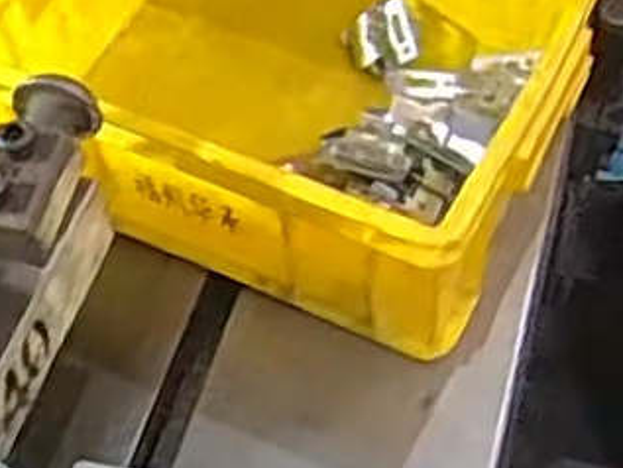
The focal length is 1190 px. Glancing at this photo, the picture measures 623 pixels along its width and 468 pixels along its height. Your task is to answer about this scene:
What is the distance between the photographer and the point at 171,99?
813 mm

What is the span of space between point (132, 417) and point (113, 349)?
0.041 metres

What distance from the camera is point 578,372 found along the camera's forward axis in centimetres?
164.1

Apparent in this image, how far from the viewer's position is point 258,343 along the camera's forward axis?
0.719 m

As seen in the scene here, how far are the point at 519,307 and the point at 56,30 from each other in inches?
13.89

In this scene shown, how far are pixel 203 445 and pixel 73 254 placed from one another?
135 mm

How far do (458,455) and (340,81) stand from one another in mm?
267

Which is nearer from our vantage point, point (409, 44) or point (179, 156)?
point (179, 156)

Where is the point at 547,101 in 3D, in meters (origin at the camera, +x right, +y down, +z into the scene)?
(0.128, -0.072, 0.635)

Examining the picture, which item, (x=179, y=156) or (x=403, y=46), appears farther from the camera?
(x=403, y=46)

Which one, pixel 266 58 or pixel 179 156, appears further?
pixel 266 58

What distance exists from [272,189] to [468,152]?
0.168 meters

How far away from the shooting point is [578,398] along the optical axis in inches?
64.41

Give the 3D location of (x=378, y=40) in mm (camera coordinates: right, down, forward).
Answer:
(46, -132, 802)

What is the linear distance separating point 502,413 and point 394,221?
154mm

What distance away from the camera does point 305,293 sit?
0.691 m

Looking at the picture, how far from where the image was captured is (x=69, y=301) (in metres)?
0.607

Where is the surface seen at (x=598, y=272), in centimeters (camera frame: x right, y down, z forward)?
(40.1, 5.3, 164.7)

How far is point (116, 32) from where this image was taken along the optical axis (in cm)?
85.3

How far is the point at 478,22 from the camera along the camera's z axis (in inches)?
31.49

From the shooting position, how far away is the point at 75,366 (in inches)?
27.31
